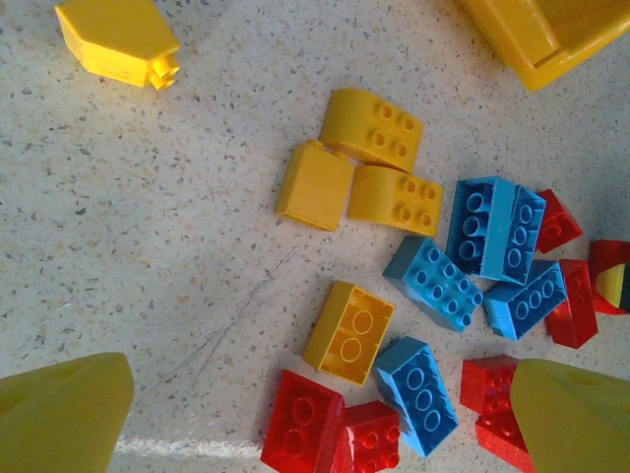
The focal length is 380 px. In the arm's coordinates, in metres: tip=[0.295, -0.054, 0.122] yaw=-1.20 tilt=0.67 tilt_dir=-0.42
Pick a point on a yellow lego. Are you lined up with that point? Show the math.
Yellow lego: pixel (345, 344)
Where the gripper would land if it went straight down: (212, 300)
Error right in the picture ≈ 0.067 m
Error up in the picture ≈ -0.027 m
Picture right, in the arm's axes = (cos(yaw), sin(yaw)) = (cos(-1.20), sin(-1.20)) = (0.362, -0.932)
Picture up, in the arm's axes = (-sin(yaw), cos(yaw)) = (0.932, 0.362)
Move = error right × picture right + error up × picture up = 0.067 × (0.362, -0.932) + (-0.027) × (0.932, 0.362) = (-0.001, -0.072) m
Target = tip + move = (0.295, -0.054) + (-0.001, -0.072) = (0.294, -0.126) m
Length of the move = √((-0.001)² + (-0.072)²) = 0.072 m
Lined up (within 0.02 m)? 0.072 ≥ 0.02, so no
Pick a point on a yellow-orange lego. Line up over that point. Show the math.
Yellow-orange lego: pixel (375, 132)
Where the gripper would land if it went straight down: (212, 300)
Error right in the picture ≈ 0.082 m
Error up in the picture ≈ 0.087 m
Picture right, in the arm's axes = (cos(yaw), sin(yaw)) = (cos(-1.20), sin(-1.20)) = (0.362, -0.932)
Picture up, in the arm's axes = (-sin(yaw), cos(yaw)) = (0.932, 0.362)
Move = error right × picture right + error up × picture up = 0.082 × (0.362, -0.932) + 0.087 × (0.932, 0.362) = (0.111, -0.045) m
Target = tip + move = (0.295, -0.054) + (0.111, -0.045) = (0.406, -0.099) m
Length of the move = √(0.111² + (-0.045)²) = 0.120 m
Lined up already (within 0.02 m)? 0.120 ≥ 0.02, so no
